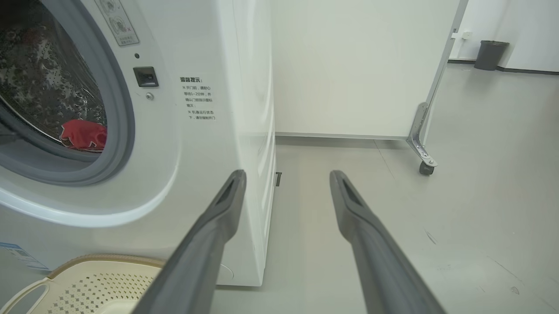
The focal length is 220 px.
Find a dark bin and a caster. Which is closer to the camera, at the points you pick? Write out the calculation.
Dark bin: pixel (491, 49), depth ~ 210.8 cm
Caster: pixel (426, 169), depth ~ 77.4 cm
Comparison: 77.4 < 210.8
Closer: caster
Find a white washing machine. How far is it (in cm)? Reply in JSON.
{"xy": [148, 69], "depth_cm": 21.3}
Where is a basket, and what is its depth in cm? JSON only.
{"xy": [98, 284], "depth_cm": 40.1}
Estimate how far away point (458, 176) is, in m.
0.783
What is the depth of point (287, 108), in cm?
85.6
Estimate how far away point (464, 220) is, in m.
0.613
